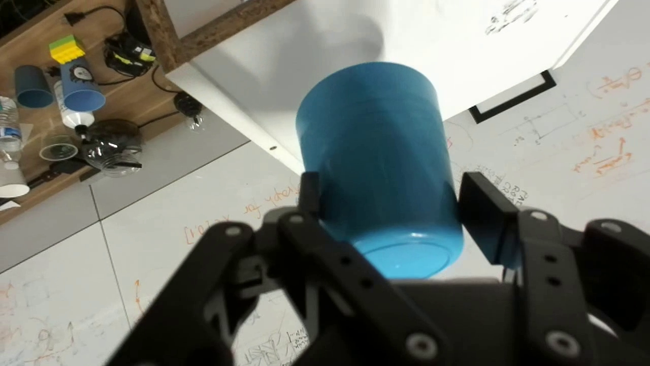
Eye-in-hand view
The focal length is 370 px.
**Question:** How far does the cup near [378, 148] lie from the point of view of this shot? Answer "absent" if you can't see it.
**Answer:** Estimated at 0.153 metres.

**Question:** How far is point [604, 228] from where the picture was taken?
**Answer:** 0.115 metres.

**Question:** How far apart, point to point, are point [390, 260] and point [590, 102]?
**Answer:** 1.314 metres or so.

